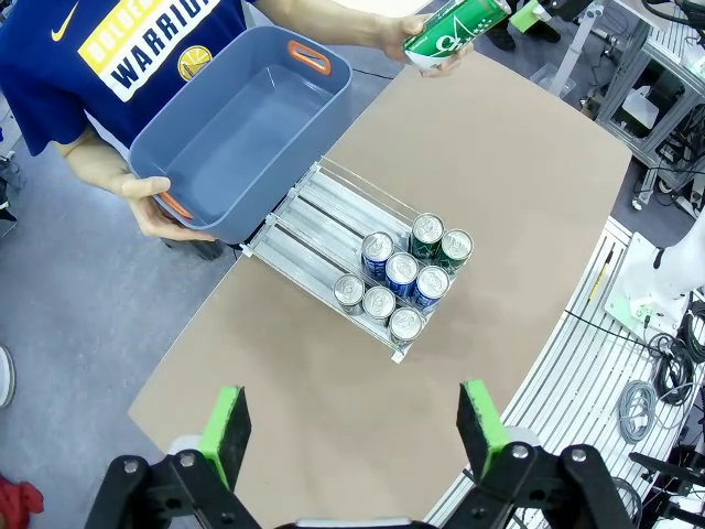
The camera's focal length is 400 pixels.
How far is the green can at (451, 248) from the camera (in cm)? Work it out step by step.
Actual span ~ 4.9 cm
Edge pixels: (442, 240), (466, 260)
Apparent span = sqrt((466 - 442)**2 + (260 - 240)**2) = 31 px
Distance = focal length * actual span / apparent span = 400 * 4.9 / 31 = 63.2 cm
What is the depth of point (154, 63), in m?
0.510
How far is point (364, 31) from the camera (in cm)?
52.7
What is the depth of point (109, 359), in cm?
164.1
